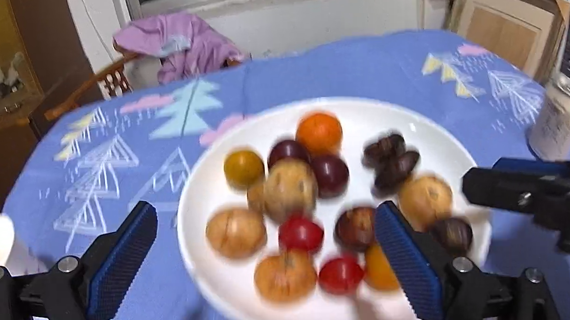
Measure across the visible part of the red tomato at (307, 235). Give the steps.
Physical size ≈ 3.2 cm
Edges: (279, 228), (323, 239)
Size in pixels = √((323 − 279)² + (239 − 228)²) = 45 px
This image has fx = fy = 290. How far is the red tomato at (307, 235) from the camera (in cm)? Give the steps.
Depth = focal length × physical size ÷ size in pixels = 290 × 3.2 ÷ 45 = 20.6 cm
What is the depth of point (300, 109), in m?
0.322
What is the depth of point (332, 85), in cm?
41.1
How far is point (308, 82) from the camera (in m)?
0.425
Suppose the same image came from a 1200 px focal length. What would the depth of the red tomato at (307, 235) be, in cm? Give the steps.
Depth = focal length × physical size ÷ size in pixels = 1200 × 3.2 ÷ 45 = 85.3 cm
